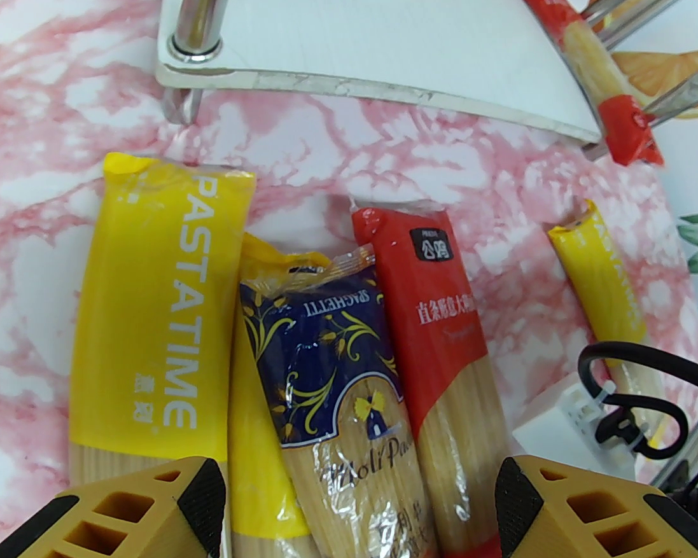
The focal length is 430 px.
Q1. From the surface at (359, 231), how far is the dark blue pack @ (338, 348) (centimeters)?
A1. 8.0 cm

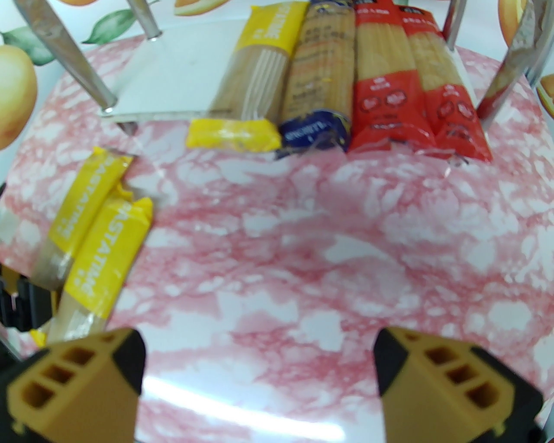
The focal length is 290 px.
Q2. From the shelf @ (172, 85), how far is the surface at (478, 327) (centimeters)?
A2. 46.5 cm

